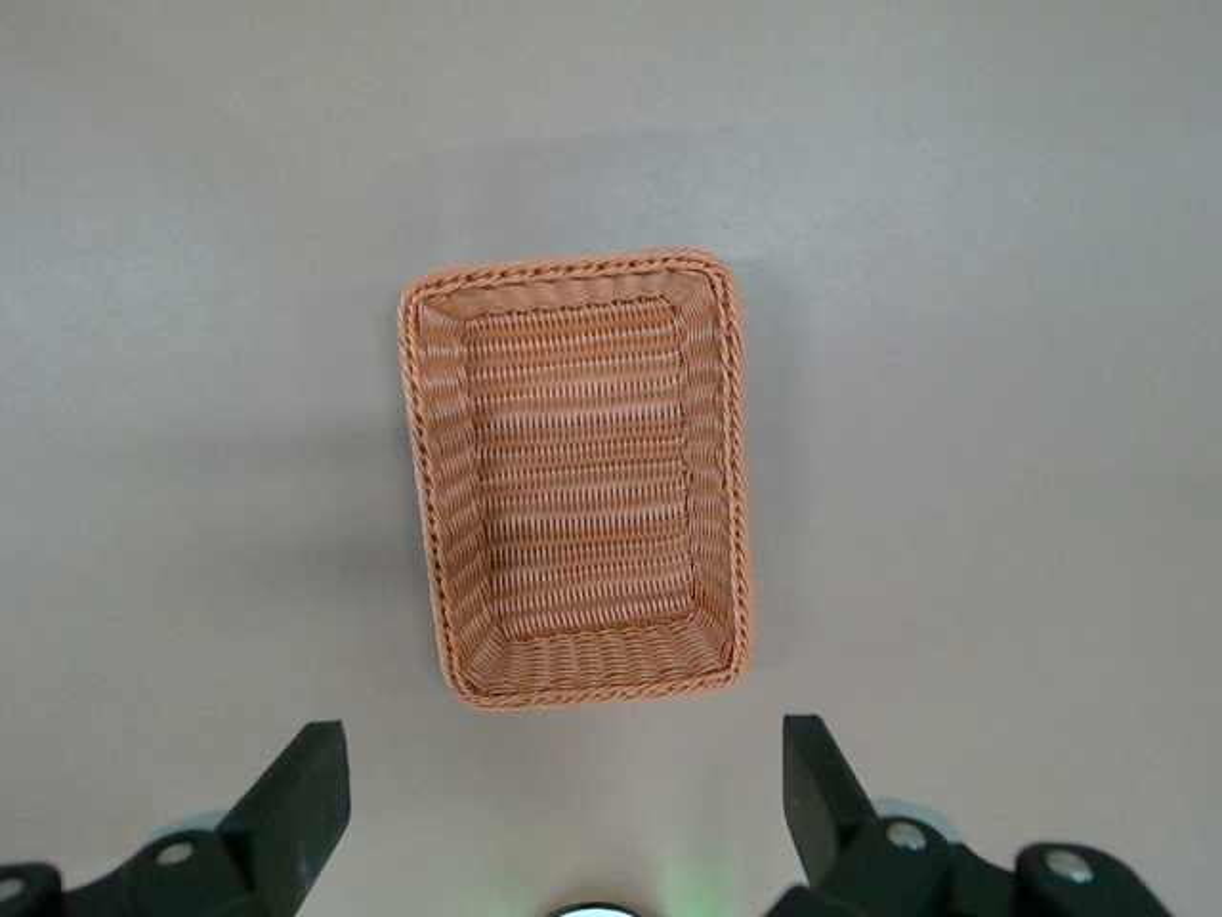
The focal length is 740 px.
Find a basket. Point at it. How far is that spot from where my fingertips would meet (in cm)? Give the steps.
Where the fingertips would meet: at (566, 730), depth ≈ 16.4 cm
Basket: at (575, 386), depth ≈ 59.0 cm
Ahead = object depth - fingertip depth = 59.0 - 16.4 = 42.6 cm
Right of the fingertips ≈ -2.1 cm
Down from the fingertips ≈ -11.9 cm
Distance = √(ahead² + right² + down²) = √(42.6² + (-2.1)² + (-11.9)²) = 44.3 cm
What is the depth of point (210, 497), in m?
0.617
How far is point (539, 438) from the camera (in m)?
0.598
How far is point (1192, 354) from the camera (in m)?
0.594
